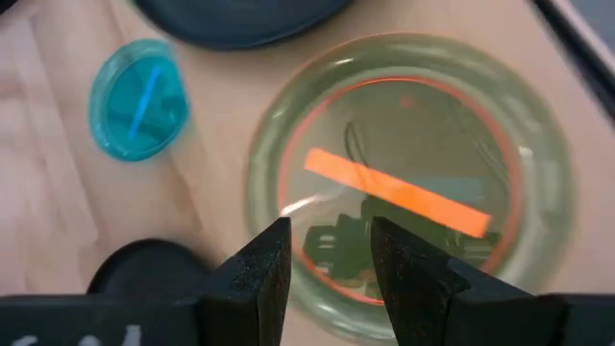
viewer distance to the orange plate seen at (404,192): 16.3 cm
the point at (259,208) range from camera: 17.2 cm
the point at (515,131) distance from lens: 14.8 cm
